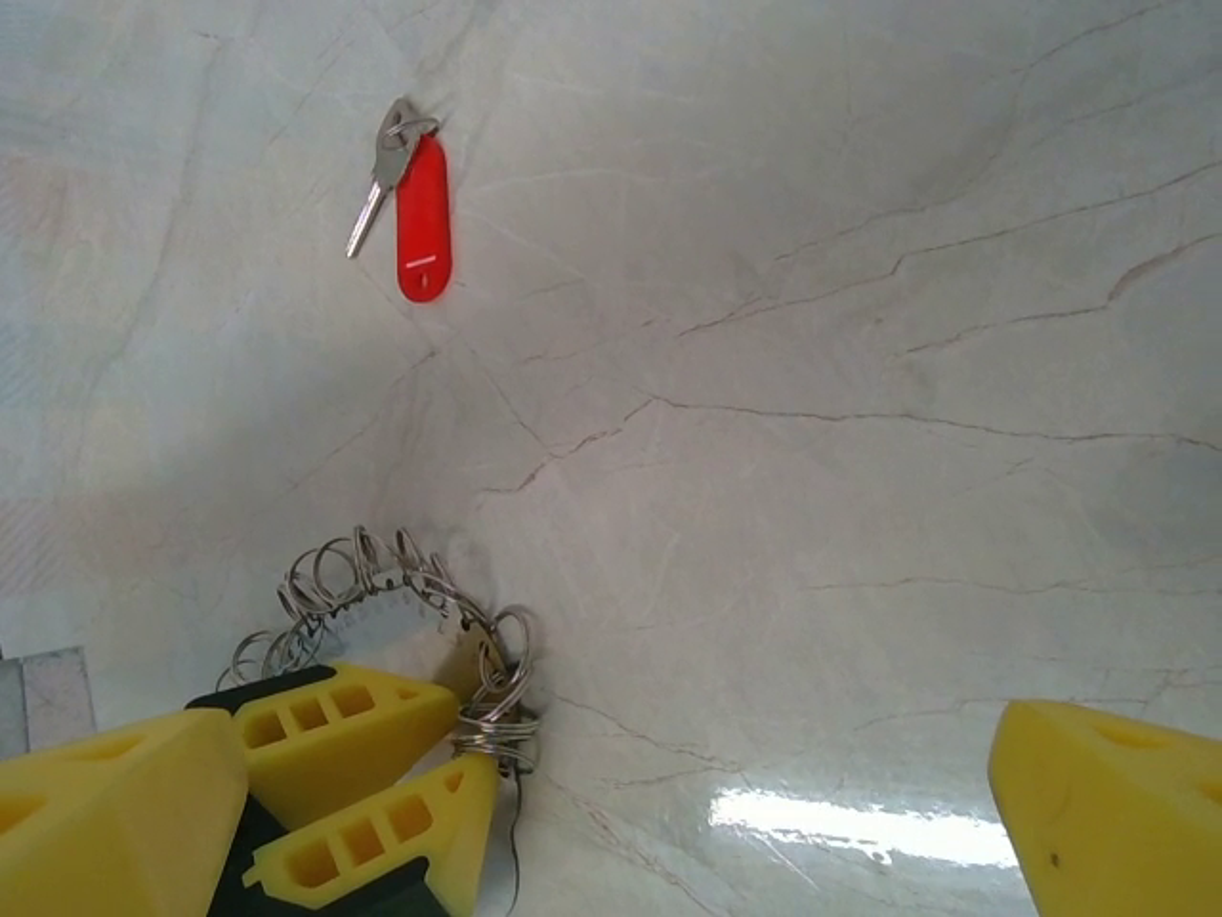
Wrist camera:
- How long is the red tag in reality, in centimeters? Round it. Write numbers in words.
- five centimetres
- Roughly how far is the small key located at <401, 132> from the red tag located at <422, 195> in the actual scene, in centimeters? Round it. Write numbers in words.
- two centimetres
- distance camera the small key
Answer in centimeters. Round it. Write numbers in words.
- twenty-two centimetres
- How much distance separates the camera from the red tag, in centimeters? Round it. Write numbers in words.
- twenty-two centimetres
